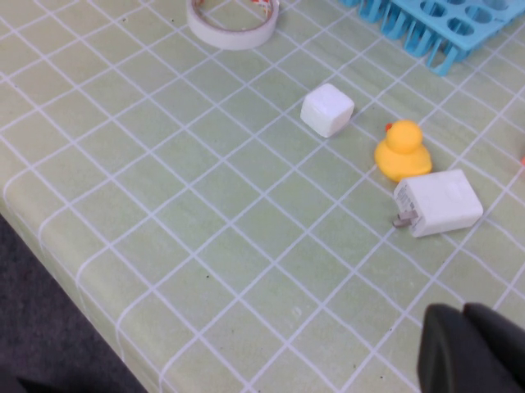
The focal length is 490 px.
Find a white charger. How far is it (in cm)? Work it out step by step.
Location: (438, 202)
Edges: (429, 174), (441, 231)
Apparent size = sqrt((441 - 429)^2 + (231 - 174)^2) = 58 px
Real size: about 4.9 cm
Depth = focal length * real size / apparent size = 490 * 4.9 / 58 = 41.4 cm
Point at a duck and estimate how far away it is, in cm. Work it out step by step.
Location: (402, 157)
Edges: (391, 123), (409, 176)
Apparent size = sqrt((409 - 391)^2 + (176 - 123)^2) = 56 px
Real size: about 4.8 cm
Depth = focal length * real size / apparent size = 490 * 4.8 / 56 = 42.0 cm
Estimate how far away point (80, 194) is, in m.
0.407
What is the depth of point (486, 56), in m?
0.551
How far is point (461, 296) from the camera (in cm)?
39.3
